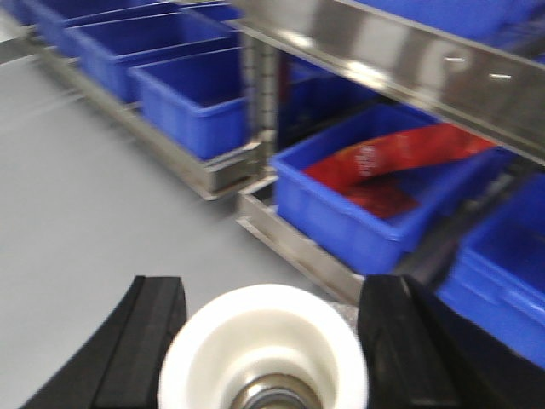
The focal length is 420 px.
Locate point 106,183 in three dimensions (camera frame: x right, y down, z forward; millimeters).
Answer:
(-607, -25, 1545)

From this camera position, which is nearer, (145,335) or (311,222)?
(145,335)

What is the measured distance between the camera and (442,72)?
61.4 cm

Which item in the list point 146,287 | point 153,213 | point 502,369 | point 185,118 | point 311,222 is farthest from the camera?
point 153,213

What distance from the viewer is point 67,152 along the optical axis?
64.27 inches

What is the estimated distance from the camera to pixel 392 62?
68.7 cm

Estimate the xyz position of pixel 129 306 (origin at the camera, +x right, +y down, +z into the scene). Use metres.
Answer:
(-0.031, 0.025, 0.093)

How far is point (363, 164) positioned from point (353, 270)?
17.23 inches

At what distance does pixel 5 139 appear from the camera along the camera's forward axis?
1.672 m

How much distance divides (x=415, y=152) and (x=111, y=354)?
1.187 metres

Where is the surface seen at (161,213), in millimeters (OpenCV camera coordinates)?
(-350, 72, 1323)

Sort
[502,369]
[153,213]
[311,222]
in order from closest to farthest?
[502,369] < [311,222] < [153,213]

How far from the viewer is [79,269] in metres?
1.071

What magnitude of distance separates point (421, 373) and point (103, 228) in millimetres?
1251

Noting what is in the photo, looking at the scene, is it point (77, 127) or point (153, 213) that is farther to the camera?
point (77, 127)

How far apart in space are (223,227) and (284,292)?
112.0cm

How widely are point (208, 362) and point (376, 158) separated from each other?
118.2 centimetres

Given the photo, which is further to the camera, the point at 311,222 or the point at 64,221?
the point at 64,221

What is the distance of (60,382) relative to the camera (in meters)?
0.073

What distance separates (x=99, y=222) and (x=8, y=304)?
306 mm

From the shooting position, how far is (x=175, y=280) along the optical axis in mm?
104

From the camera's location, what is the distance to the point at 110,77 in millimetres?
1655

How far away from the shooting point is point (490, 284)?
933 millimetres
